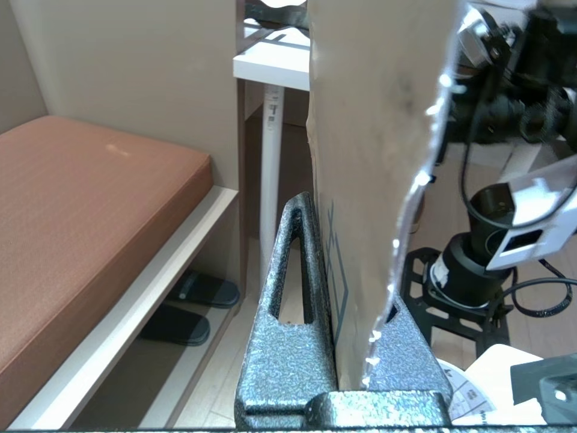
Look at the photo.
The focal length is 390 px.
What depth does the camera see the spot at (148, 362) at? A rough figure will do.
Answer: 89 centimeters
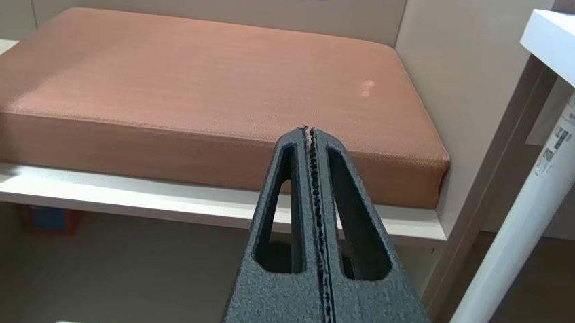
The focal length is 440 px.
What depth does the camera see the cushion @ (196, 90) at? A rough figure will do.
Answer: 62 centimeters
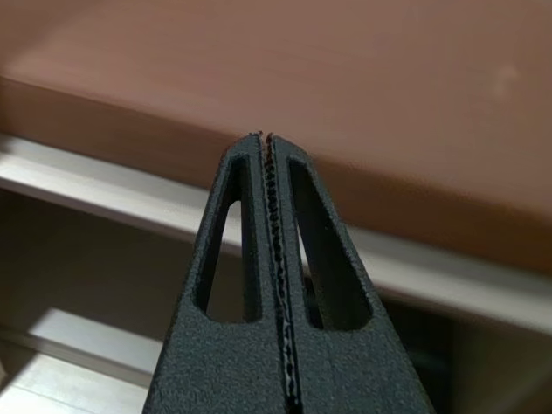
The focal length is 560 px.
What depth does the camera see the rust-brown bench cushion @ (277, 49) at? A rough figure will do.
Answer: 58 centimeters
